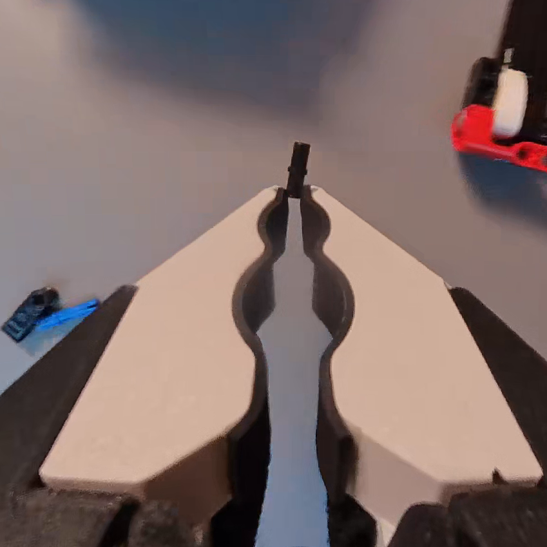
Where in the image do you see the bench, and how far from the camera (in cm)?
[146,124], 19.2 cm

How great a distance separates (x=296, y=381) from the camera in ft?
0.66

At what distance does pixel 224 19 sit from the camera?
0.608 ft

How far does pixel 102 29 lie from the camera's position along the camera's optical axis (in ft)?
0.62

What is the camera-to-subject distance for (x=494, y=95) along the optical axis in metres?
0.17

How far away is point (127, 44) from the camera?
0.621 ft

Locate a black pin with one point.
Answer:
(299, 165)

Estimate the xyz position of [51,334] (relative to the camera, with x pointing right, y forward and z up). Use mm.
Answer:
(-85, 205, -23)

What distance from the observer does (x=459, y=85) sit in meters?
0.18

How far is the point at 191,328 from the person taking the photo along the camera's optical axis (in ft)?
0.29

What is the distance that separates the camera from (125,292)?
0.317ft

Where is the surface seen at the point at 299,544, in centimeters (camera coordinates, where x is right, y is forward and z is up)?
(1.1, 20.8, -10.4)
